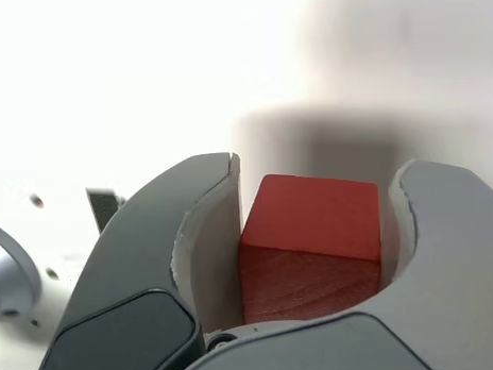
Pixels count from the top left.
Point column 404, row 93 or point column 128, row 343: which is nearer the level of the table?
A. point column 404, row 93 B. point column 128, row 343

A

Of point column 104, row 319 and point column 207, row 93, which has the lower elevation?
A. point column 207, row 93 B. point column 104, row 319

A

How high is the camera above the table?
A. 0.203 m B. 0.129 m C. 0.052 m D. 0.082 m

A

